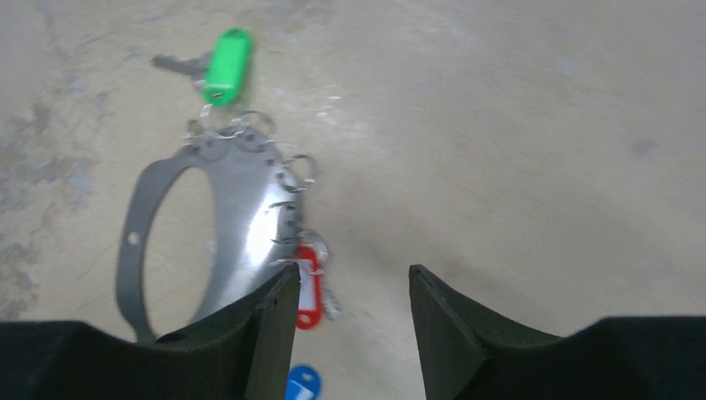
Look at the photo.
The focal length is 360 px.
Does the green-headed key stretch wider than 4 cm? Return JSON. Answer: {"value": false}
From end to end, how long is the green-headed key in centimetres? A rough figure will do. Return JSON. Answer: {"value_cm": 5}
How long would a straight line from the blue tag at column 302, row 381 to the green-headed key at column 229, row 58 be in centimetres? A rough figure will do. Return JSON. Answer: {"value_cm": 19}
